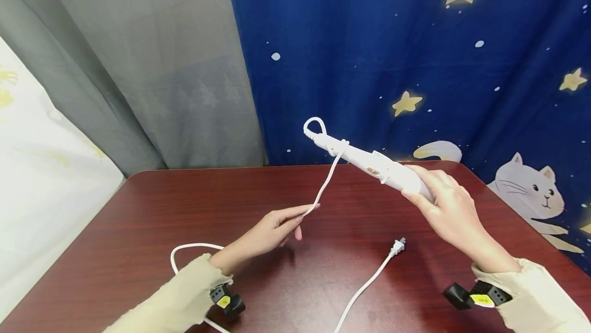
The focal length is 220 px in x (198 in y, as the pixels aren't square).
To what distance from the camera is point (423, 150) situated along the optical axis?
65.5 centimetres

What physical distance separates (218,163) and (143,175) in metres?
0.21

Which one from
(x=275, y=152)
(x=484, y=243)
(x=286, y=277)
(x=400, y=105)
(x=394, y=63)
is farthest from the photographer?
(x=275, y=152)

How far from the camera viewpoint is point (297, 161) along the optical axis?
2.161 feet

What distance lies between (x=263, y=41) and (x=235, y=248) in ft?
1.40

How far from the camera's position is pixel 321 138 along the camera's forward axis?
338 mm

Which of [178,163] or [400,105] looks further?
[178,163]

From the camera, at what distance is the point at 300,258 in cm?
42.5

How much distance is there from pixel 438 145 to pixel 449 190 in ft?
1.40

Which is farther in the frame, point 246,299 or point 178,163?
point 178,163

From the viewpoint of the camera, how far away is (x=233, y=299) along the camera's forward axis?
1.030 ft

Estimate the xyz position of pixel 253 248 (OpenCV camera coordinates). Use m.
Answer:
(-0.070, 0.134, 0.319)

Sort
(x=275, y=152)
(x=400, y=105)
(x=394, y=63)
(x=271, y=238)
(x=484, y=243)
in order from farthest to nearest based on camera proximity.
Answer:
(x=275, y=152)
(x=400, y=105)
(x=394, y=63)
(x=271, y=238)
(x=484, y=243)

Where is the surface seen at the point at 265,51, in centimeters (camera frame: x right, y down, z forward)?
(-7.2, -26.1, 44.9)

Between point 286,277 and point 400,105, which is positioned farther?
point 400,105

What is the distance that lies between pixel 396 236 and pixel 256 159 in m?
0.43

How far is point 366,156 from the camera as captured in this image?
1.129ft

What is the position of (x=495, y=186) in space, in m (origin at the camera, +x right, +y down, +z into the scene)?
(0.506, 0.059, 0.567)

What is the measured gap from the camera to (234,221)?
49.2 cm

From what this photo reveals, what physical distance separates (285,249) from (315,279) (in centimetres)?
8.7

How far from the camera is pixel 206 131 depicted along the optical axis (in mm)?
590

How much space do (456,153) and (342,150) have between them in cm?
52.4

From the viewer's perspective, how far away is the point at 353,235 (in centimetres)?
46.6
